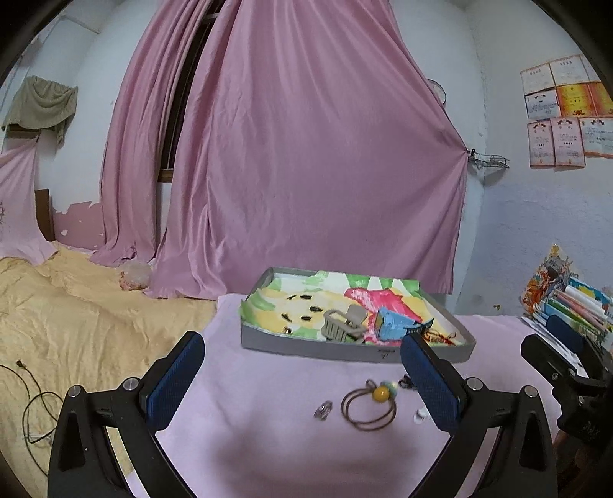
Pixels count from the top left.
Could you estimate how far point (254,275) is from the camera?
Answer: About 39.1 in.
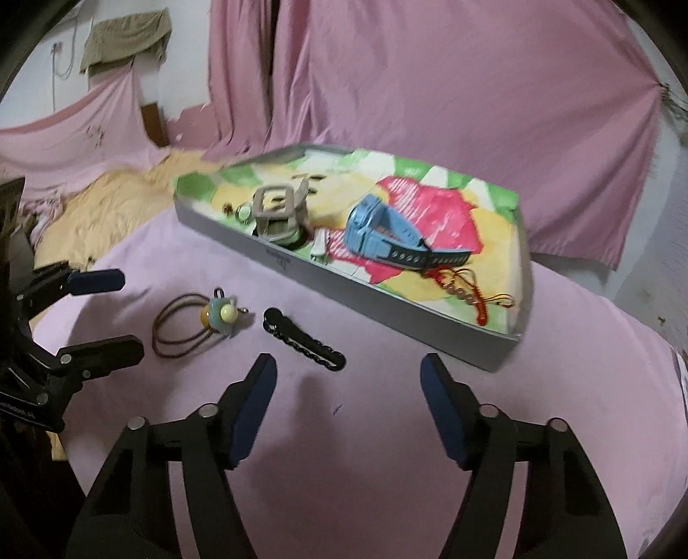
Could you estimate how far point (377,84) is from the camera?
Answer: About 28.3 in.
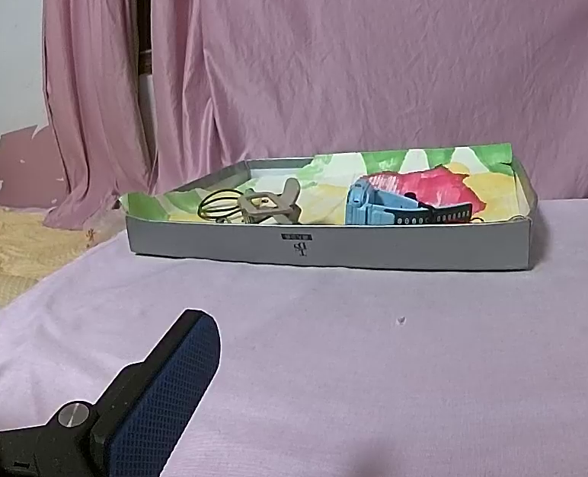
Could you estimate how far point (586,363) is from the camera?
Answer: About 7.3 in.
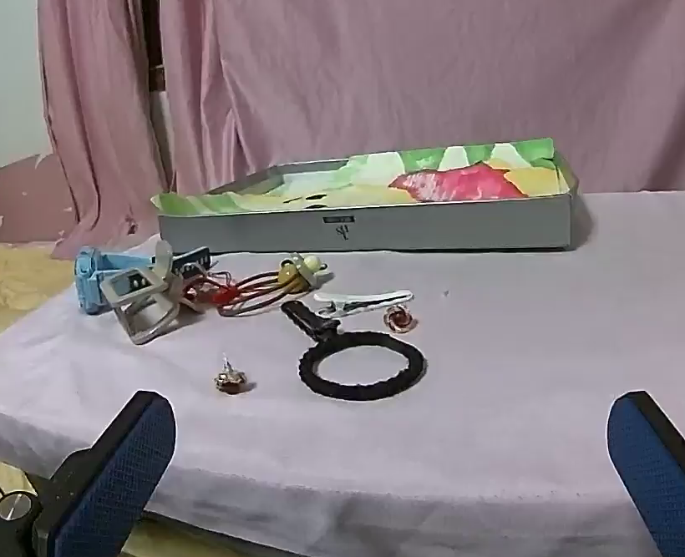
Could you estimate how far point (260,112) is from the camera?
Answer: About 46.4 in.
